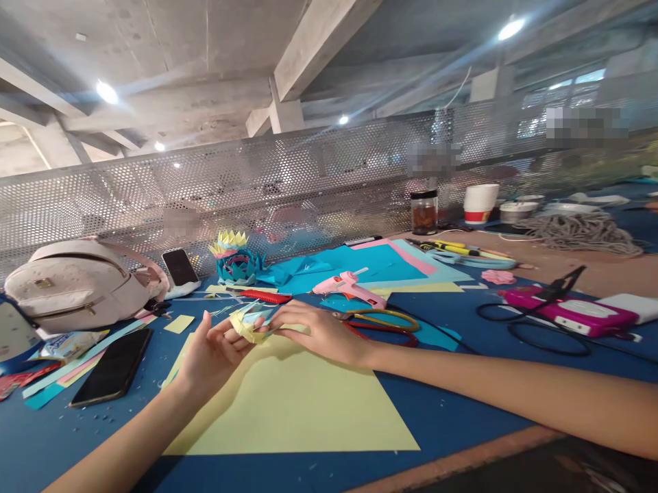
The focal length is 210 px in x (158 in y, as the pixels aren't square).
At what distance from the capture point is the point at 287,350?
35.3cm

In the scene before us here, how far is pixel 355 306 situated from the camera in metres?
0.472

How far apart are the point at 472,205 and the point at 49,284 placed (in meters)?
1.264

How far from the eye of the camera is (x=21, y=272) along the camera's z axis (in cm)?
24.2

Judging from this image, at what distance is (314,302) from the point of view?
19.29 inches

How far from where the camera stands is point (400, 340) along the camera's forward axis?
15.37 inches

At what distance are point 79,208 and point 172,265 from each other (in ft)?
4.072

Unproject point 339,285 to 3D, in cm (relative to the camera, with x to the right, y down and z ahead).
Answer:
(1.6, 10.0, 45.3)

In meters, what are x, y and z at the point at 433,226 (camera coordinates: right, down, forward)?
(0.327, -0.091, 0.905)

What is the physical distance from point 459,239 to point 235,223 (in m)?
0.923

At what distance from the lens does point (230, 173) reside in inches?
271.47

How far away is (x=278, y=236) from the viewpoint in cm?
89.6

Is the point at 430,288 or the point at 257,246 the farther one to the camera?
the point at 257,246

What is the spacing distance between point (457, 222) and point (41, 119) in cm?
491.3

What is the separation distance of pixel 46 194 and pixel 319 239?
2.770 metres

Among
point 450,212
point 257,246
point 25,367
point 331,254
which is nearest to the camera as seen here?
point 25,367

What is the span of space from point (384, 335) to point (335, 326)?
127mm

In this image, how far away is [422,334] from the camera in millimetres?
408

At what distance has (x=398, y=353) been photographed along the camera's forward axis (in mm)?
305

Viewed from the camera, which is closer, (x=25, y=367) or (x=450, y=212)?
(x=25, y=367)

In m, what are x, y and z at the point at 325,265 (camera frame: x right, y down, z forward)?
(-0.014, 0.071, 0.639)

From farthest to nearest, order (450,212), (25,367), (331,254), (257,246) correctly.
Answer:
(450,212) > (257,246) > (331,254) > (25,367)

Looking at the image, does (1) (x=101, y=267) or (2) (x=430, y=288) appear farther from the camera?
(2) (x=430, y=288)
